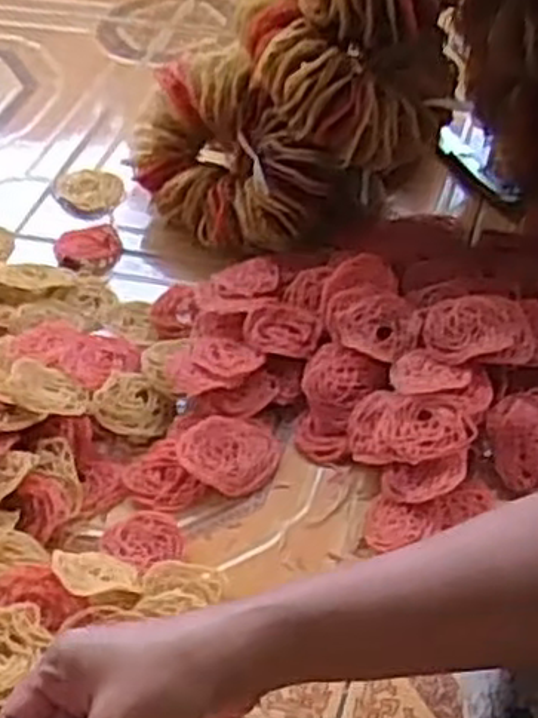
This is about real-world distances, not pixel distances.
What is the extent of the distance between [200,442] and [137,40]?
2.116 feet

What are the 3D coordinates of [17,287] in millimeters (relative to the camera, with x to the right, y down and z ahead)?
(-205, -56, 861)

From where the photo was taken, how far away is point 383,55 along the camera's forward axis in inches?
32.84

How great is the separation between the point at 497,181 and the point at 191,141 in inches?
10.82

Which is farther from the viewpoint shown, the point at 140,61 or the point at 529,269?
the point at 140,61

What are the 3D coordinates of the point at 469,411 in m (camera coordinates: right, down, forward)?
(0.137, 0.036, 0.675)

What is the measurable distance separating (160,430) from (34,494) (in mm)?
105

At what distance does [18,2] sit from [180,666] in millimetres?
1048

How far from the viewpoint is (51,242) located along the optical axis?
93.5 cm

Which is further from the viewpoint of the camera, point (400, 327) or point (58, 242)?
point (58, 242)

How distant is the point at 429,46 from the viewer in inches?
31.94

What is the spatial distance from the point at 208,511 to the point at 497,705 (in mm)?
269

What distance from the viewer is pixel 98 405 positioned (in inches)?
28.98

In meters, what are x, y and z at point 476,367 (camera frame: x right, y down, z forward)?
(0.147, 0.006, 0.704)

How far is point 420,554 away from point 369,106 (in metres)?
0.432

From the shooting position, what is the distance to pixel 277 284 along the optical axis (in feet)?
2.679

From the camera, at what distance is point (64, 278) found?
878 mm

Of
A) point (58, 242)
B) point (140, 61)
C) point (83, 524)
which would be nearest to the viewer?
point (83, 524)

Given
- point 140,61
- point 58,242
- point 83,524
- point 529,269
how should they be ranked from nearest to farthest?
point 83,524, point 529,269, point 58,242, point 140,61

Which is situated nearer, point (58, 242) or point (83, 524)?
point (83, 524)

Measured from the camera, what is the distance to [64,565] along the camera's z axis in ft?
2.068

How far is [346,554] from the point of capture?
2.160 feet

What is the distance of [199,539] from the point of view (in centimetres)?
67.4
